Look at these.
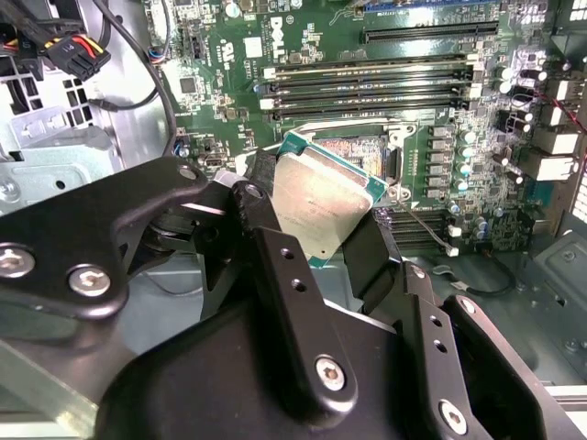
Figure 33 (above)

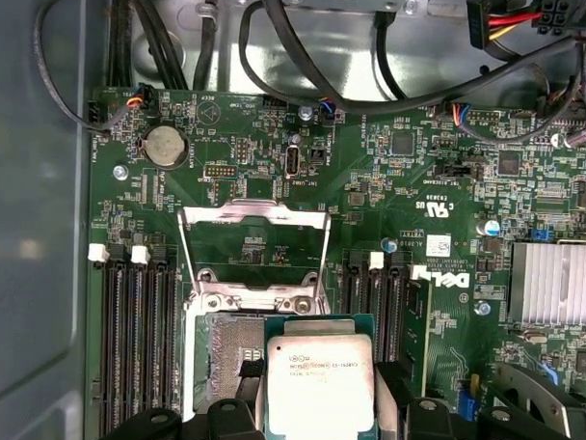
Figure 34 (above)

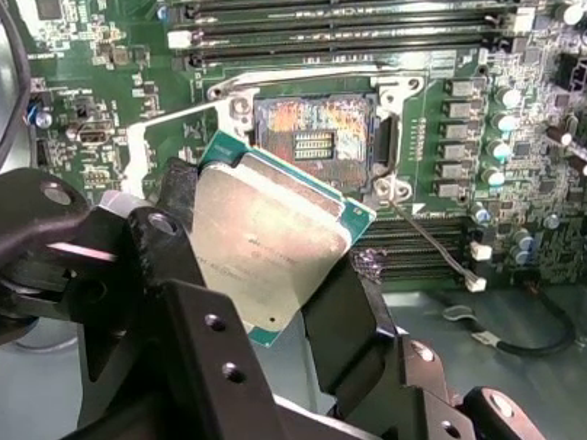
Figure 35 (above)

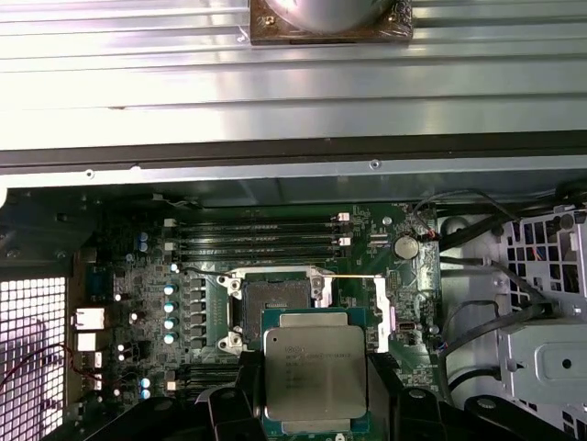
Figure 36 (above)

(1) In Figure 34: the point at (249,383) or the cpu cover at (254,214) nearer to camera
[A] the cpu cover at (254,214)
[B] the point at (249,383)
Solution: [B]
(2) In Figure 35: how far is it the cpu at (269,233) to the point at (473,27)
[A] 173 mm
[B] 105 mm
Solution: [A]
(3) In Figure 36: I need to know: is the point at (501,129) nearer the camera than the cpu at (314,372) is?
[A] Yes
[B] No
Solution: [B]
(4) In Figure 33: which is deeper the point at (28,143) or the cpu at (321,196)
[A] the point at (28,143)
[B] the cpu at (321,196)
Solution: [A]
